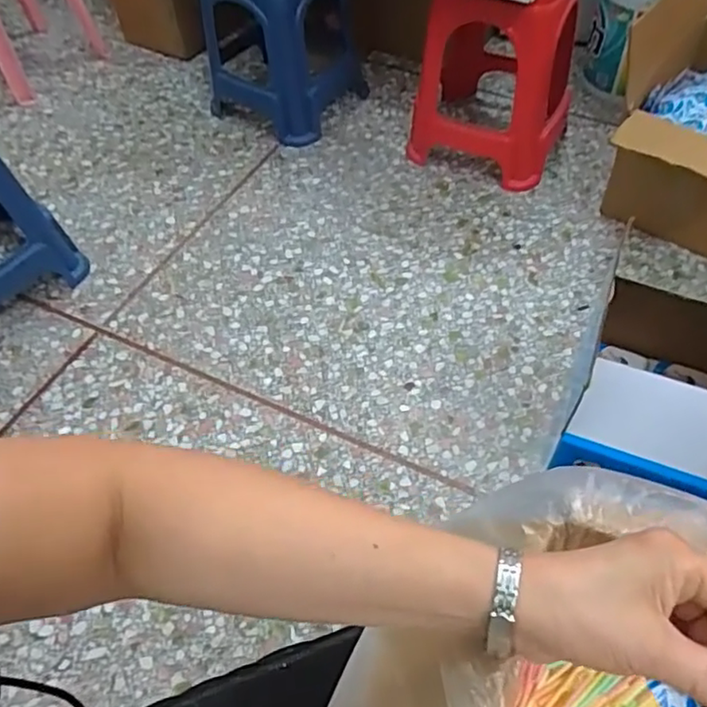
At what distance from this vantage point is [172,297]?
1.462m

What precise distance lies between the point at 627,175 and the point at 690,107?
0.638 feet

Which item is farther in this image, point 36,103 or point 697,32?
point 36,103

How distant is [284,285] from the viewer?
1469 mm

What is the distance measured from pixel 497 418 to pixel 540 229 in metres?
0.571

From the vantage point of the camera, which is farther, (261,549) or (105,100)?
(105,100)

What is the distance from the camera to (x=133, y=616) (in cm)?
101.1

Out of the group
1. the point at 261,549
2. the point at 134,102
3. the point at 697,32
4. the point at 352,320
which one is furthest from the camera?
the point at 134,102

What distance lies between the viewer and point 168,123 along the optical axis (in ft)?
6.122

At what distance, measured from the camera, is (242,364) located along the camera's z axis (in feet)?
4.395

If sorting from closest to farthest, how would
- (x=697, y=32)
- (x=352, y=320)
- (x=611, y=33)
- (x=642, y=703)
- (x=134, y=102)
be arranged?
(x=642, y=703) → (x=352, y=320) → (x=697, y=32) → (x=611, y=33) → (x=134, y=102)

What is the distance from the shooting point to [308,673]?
0.477 metres

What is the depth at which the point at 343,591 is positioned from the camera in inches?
11.60

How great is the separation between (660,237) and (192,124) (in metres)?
1.330

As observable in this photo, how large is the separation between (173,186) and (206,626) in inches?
45.88

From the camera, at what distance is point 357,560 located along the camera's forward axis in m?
0.291

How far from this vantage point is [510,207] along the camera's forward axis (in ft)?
5.197

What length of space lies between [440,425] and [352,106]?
1.102 meters

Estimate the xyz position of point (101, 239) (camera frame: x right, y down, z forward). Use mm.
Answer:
(-615, -273, 1590)

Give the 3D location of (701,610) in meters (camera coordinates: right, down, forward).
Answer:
(0.172, 0.127, 0.284)

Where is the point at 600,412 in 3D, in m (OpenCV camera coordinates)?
(0.309, 0.074, 0.742)

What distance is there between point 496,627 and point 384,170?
1557 mm

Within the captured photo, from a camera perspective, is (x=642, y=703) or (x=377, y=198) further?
(x=377, y=198)
